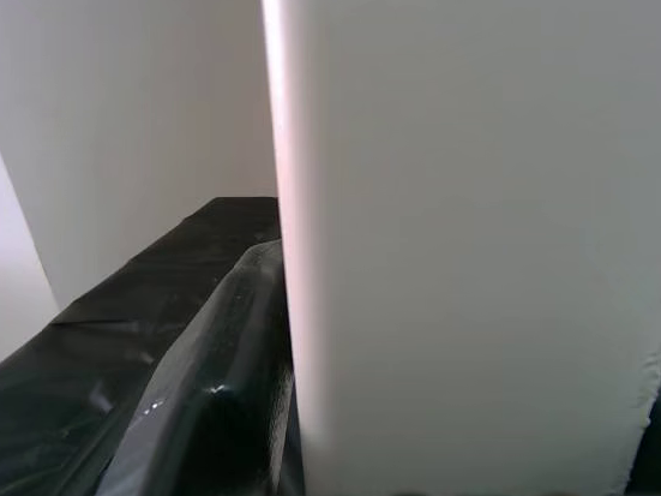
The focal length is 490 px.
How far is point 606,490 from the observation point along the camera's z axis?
6.2 centimetres

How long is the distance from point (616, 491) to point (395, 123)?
0.181ft

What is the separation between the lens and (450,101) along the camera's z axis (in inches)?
2.35

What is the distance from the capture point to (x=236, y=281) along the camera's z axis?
7.2 centimetres

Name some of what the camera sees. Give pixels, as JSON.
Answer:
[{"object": "white panel", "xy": [493, 225]}]

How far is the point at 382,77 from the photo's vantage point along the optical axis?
0.06 m

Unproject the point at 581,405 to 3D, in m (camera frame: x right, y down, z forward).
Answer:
(0.031, 0.020, 0.060)

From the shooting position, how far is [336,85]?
2.36 inches

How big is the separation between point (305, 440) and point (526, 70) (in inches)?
2.13

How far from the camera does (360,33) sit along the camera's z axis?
0.189ft

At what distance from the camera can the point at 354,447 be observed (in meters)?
0.06

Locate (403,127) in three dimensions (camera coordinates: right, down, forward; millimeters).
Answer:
(9, -15, 61)

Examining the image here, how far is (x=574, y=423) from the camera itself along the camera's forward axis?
6.1cm

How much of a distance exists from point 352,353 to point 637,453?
0.04 meters
